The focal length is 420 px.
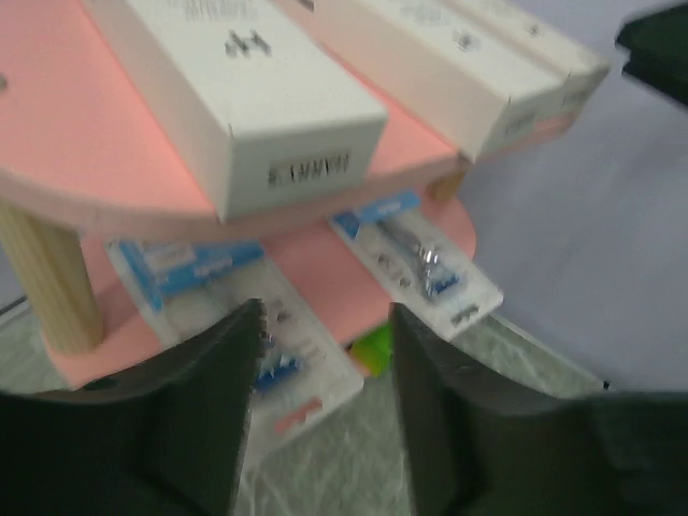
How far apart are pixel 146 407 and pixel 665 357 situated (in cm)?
73.6

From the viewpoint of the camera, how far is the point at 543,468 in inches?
1.60

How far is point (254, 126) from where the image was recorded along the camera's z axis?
0.366ft

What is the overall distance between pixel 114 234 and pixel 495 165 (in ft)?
1.738

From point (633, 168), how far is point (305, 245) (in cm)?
40.4

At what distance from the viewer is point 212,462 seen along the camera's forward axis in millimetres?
91

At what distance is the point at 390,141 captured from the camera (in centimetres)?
18.8

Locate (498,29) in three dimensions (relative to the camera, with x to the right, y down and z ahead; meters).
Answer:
(0.090, -0.134, 0.242)

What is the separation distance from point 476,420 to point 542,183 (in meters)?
0.569

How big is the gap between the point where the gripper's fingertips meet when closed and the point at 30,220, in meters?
0.127

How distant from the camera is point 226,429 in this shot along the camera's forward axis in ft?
0.332

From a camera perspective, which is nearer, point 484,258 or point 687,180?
point 687,180

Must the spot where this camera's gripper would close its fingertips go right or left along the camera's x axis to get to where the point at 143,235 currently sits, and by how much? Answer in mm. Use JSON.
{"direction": "left", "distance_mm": 58}

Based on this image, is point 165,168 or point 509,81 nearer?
point 165,168

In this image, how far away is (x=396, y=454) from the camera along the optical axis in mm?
465

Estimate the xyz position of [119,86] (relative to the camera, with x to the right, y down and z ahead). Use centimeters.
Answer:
(-8.6, -6.7, 16.1)

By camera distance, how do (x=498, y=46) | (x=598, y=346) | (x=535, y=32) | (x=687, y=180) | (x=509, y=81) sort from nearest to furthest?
(x=509, y=81)
(x=498, y=46)
(x=535, y=32)
(x=687, y=180)
(x=598, y=346)

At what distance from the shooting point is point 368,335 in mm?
463

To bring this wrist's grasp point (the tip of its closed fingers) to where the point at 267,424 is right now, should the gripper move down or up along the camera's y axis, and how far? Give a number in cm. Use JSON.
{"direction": "down", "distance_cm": 8.2}

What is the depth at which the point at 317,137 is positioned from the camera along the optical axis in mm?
124

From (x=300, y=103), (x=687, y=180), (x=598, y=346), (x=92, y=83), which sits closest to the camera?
(x=300, y=103)

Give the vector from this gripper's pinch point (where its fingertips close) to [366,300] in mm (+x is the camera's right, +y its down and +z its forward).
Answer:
(25, 15, 193)

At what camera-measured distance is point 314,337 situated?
30.4 cm

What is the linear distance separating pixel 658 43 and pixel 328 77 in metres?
0.181

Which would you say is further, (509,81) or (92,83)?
(509,81)

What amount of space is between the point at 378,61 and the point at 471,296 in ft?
0.761

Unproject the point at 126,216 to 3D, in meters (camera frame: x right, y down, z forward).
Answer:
(-0.066, -0.013, 0.128)
